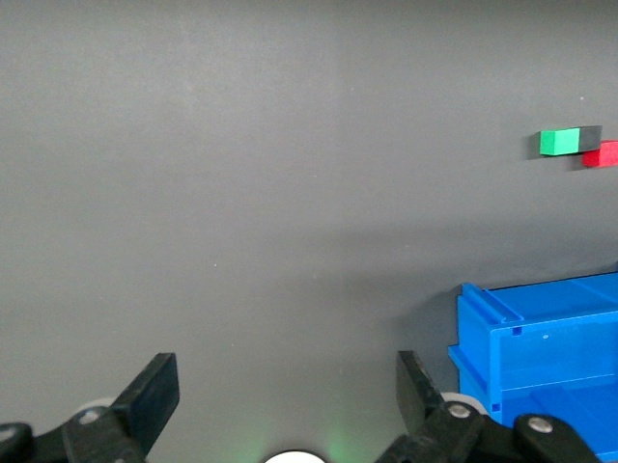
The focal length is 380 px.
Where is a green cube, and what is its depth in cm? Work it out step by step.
Pixel: (556, 142)
Edge pixels: (560, 129), (560, 154)
Apparent span = 154 - 129 = 25 px
Real span ≈ 3.6 cm
Distance from the camera = focal length · real span / apparent span = 380 · 3.6 / 25 = 54.7 cm
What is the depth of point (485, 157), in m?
0.571
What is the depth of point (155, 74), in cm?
51.8
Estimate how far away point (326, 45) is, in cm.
51.9
